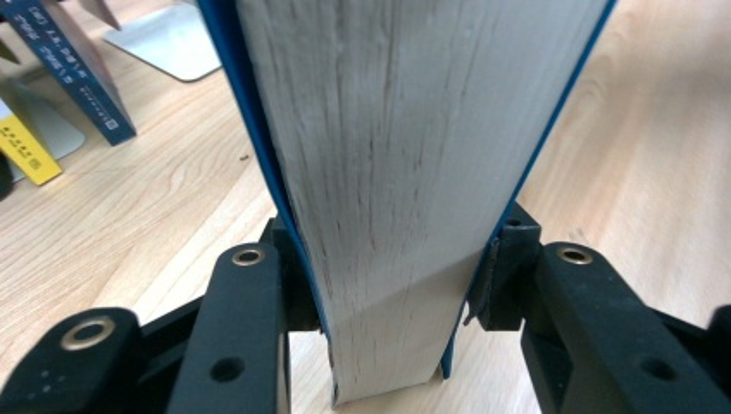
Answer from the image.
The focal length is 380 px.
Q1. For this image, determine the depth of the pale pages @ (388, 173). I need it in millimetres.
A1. 57mm

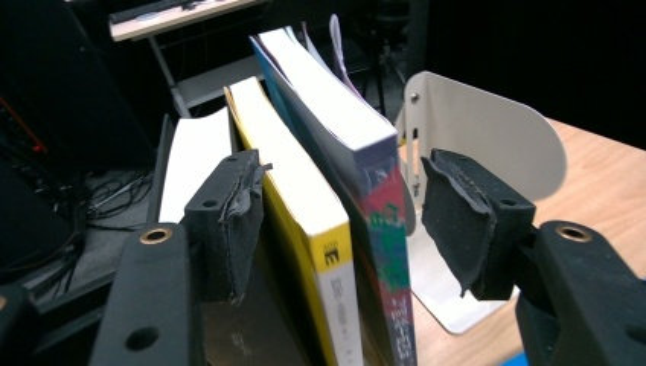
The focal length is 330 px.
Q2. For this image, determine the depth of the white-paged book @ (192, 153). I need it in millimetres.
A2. 181mm

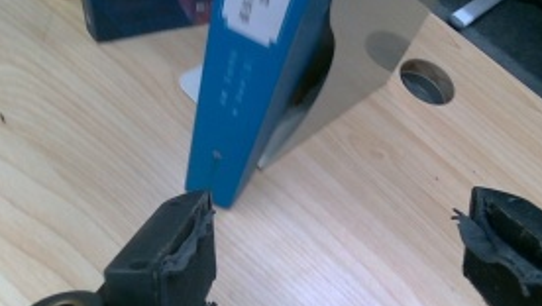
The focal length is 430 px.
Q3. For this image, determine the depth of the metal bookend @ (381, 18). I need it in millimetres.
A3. 221mm

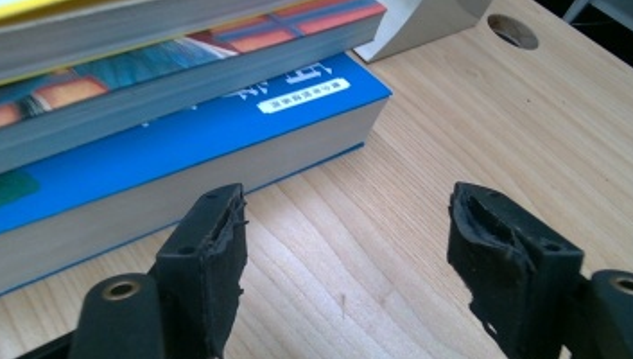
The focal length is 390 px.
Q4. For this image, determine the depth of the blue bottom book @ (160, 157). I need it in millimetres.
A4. 134mm

